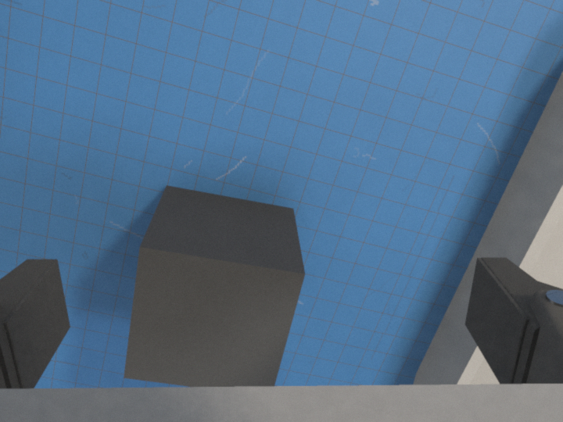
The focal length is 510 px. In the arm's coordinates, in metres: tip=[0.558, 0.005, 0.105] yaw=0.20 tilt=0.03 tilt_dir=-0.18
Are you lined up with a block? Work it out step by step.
Block: pixel (213, 291)
Where the gripper would land: (263, 174)
Gap right in the image ≈ -0.014 m
Gap up in the image ≈ -0.018 m
Image right, in the arm's axes = (cos(yaw), sin(yaw)) = (cos(0.20), sin(0.20)) = (0.980, 0.199)
Image up, in the arm's axes = (-sin(yaw), cos(yaw)) = (-0.199, 0.980)
Move = gap right · image right + gap up · image up = -0.014 · (0.980, 0.199) + (-0.018) · (-0.199, 0.980) = (-0.010, -0.020) m
New position = tip + move = (0.558, 0.005) + (-0.010, -0.020) = (0.548, -0.015) m
Distance to move = √((-0.010)² + (-0.020)²) = 0.022 m
Lined up (within 0.02 m)? 0.022 ≥ 0.02, so no
